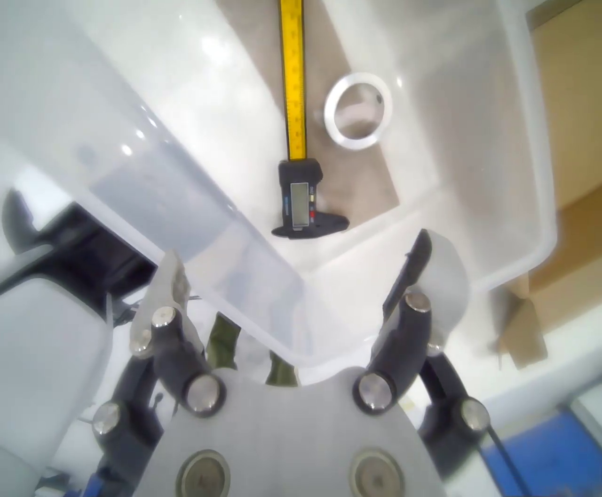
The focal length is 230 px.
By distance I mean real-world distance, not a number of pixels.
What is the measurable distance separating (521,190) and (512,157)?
0.065 ft

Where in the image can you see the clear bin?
(518, 141)

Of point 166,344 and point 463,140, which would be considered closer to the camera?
point 166,344

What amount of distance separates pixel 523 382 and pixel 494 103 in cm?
65.6

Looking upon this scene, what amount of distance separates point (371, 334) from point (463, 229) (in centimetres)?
11.4

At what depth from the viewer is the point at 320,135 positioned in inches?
7.03

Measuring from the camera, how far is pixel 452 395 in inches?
2.65

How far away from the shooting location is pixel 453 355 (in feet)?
1.190

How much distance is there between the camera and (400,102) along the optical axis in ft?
0.552

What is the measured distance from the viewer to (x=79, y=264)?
0.600 metres

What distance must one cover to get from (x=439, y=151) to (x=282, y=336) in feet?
0.656

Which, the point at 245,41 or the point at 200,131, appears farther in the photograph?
the point at 200,131

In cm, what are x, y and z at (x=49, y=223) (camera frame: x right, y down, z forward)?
(-69.1, -4.5, 61.4)

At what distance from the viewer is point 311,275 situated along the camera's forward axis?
10.10 inches

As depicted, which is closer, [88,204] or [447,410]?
[447,410]

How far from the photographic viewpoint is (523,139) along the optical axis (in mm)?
106

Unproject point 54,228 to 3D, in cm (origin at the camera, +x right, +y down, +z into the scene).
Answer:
(-68.7, -3.1, 62.5)

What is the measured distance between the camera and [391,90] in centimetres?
16.4
